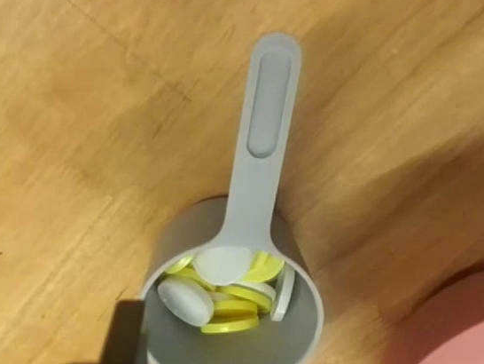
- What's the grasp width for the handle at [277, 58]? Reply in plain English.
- The width of the handle at [277, 58] is 19 mm.
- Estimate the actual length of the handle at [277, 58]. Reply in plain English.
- End to end, the handle at [277, 58] spans about 86 mm.
